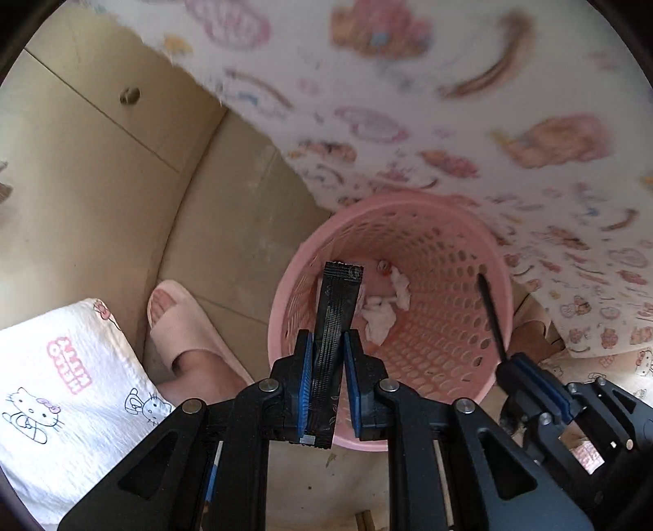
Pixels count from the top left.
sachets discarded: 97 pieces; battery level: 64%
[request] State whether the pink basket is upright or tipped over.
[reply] upright
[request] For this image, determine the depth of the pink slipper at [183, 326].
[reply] roughly 33 cm
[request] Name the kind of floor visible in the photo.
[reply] beige tiled floor
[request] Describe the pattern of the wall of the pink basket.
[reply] perforated with small holes
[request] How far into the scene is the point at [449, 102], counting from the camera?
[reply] roughly 6 cm
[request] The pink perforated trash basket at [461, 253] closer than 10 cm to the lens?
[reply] no
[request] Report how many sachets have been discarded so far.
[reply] 97 pieces
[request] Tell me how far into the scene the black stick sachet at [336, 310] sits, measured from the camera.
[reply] roughly 13 cm
